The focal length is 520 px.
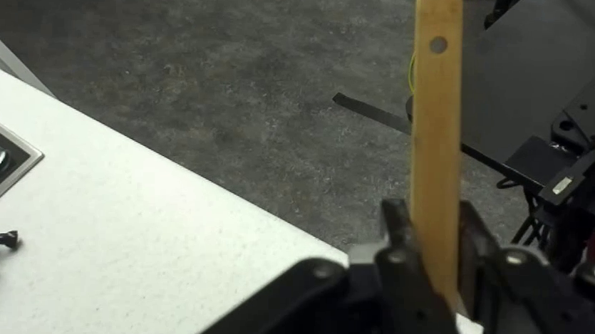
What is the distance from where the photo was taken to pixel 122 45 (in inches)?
109.59

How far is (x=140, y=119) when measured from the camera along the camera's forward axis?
2317 mm

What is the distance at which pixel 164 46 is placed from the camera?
2634mm

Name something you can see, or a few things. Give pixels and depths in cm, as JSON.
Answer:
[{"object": "clamp", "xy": [589, 169], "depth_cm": 37.8}]

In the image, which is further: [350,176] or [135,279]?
[350,176]

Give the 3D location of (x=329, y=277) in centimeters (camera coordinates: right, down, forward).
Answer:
(0.7, 2.5, 11.7)

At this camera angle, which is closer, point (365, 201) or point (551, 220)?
point (551, 220)

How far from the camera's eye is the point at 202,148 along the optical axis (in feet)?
6.712

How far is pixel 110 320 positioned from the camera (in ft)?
1.480

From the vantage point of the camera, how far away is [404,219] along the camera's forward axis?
14.9cm

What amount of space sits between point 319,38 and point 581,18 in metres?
1.743

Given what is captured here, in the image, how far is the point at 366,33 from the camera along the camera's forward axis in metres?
2.114

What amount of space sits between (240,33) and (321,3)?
40.2 centimetres

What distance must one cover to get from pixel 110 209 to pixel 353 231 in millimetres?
1073

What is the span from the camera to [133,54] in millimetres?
2690

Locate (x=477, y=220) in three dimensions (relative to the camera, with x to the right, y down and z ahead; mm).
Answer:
(52, 15, 147)

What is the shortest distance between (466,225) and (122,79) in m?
2.633

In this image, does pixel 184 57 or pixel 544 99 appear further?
pixel 184 57
